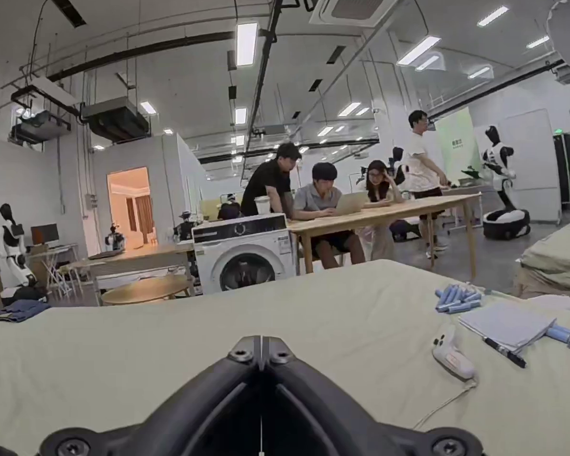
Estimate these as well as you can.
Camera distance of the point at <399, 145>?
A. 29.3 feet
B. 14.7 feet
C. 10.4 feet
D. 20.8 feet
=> D
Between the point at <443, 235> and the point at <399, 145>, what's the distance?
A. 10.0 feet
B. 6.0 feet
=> A
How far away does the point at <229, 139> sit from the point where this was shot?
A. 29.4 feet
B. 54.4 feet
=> A
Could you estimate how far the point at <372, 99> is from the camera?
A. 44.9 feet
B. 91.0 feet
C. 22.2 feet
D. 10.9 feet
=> C
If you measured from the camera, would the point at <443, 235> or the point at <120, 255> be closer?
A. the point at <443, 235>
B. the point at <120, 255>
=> B
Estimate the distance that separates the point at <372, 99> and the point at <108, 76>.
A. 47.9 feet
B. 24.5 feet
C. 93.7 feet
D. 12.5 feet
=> B
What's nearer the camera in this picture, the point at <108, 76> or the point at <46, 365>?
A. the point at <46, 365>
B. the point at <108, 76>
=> A
